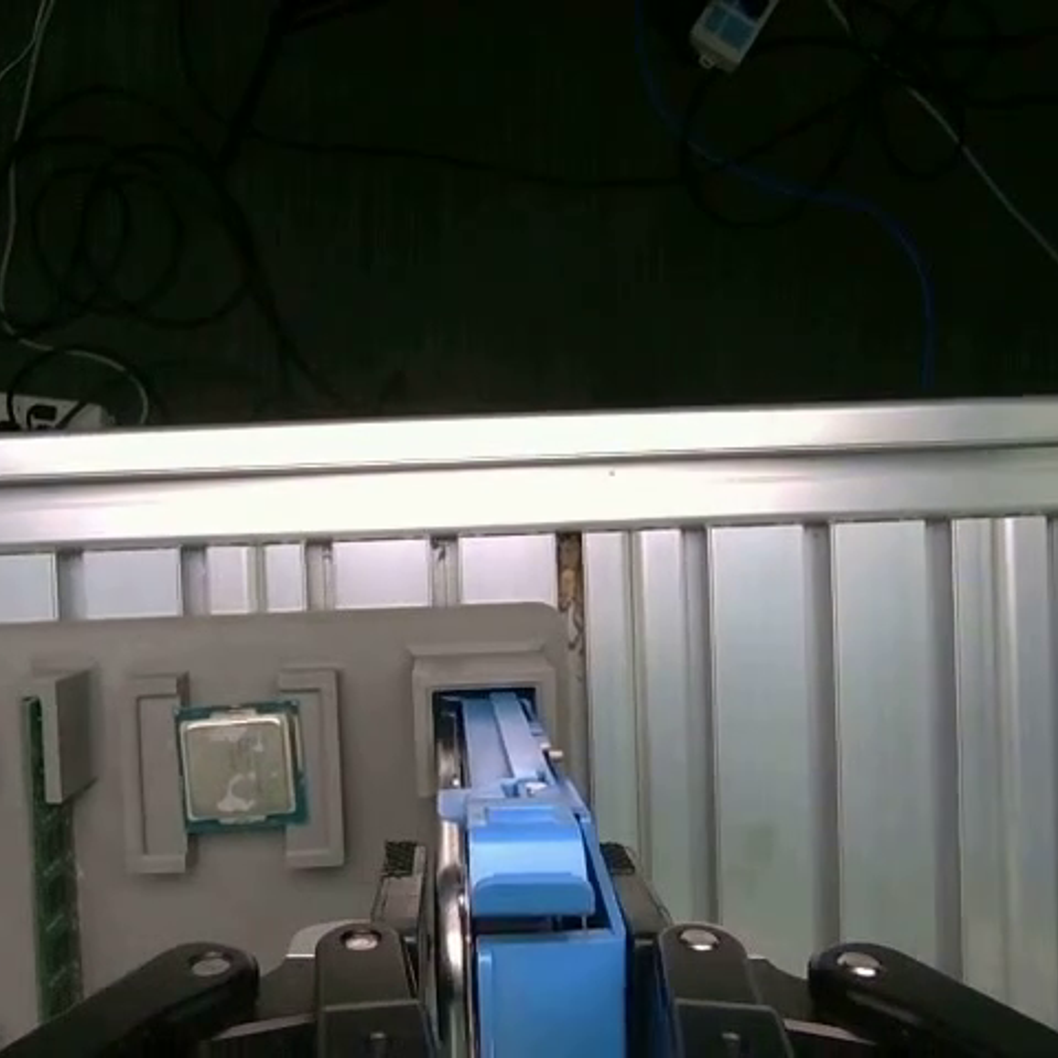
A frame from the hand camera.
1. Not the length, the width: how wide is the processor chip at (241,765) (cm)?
Around 3.6 cm.
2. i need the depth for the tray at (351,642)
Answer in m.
Around 0.268 m.
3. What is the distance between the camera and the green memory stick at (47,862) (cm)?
Around 24.8 cm.
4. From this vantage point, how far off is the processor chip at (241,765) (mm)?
Around 256 mm.
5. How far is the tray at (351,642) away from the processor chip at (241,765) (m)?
Around 0.048 m.
